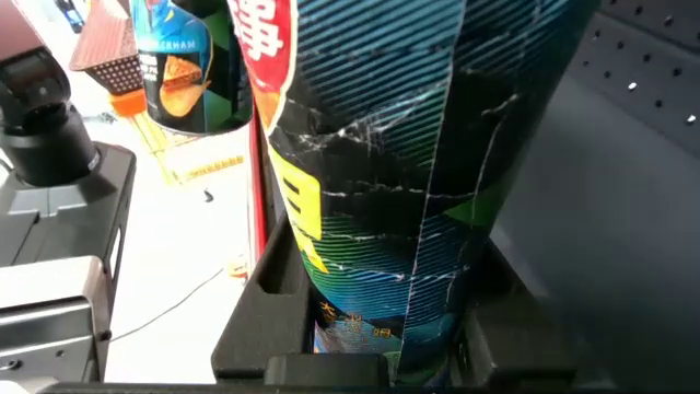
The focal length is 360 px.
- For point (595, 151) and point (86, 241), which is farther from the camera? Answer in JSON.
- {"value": "point (86, 241)"}
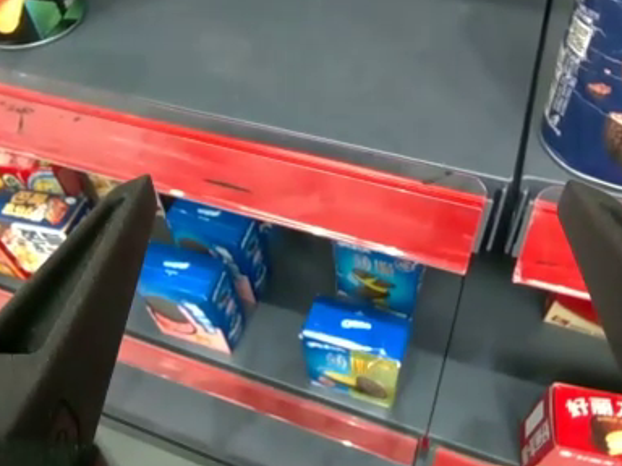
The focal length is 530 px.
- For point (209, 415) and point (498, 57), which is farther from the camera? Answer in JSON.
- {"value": "point (209, 415)"}
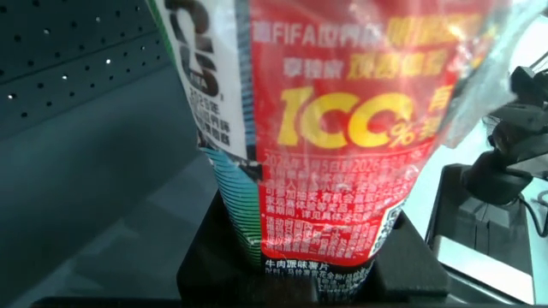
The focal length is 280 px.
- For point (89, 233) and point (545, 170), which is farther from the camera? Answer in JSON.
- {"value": "point (545, 170)"}
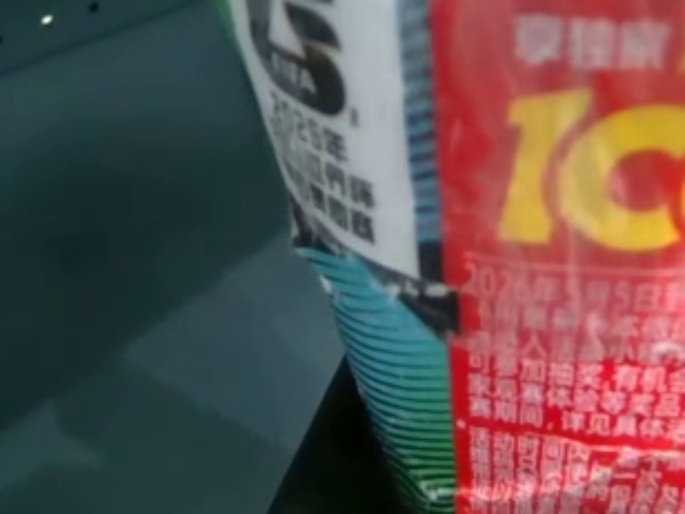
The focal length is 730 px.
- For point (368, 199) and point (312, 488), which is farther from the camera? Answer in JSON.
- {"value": "point (312, 488)"}
